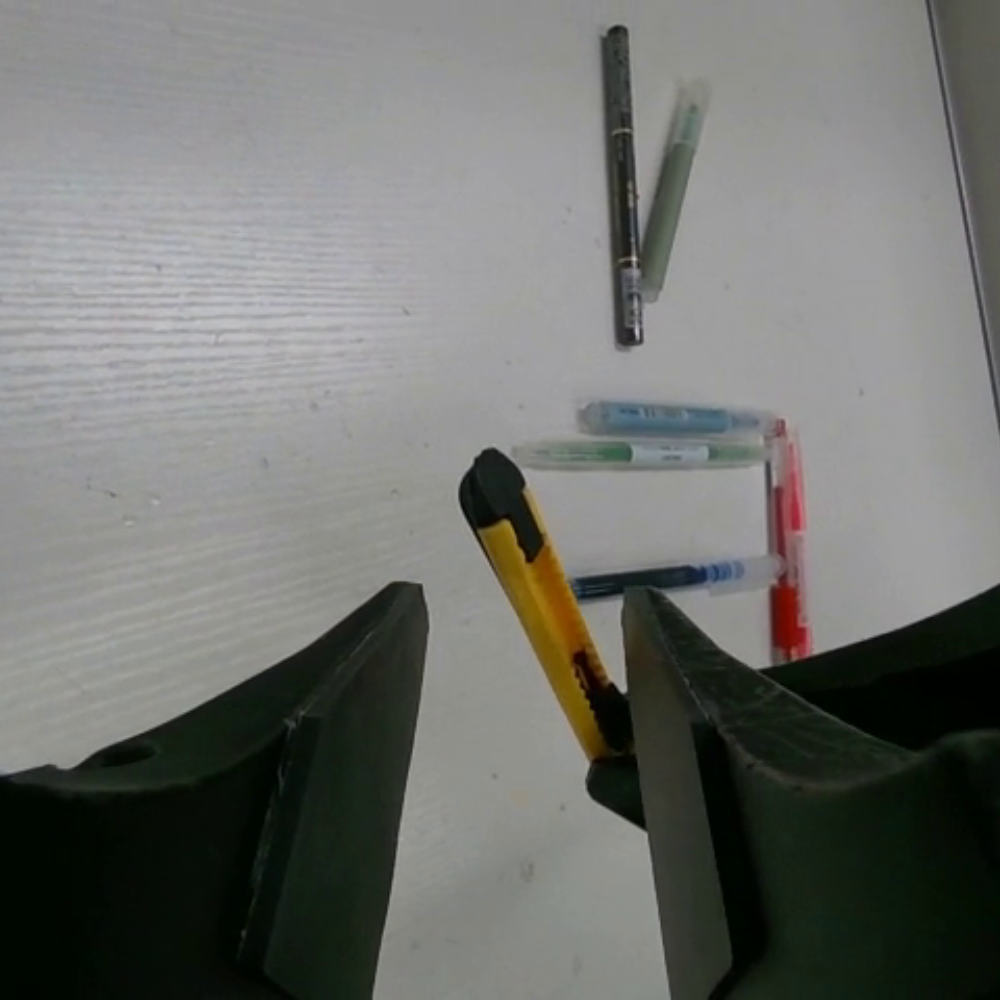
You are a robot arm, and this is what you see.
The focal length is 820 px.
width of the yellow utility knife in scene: 1.2 centimeters.
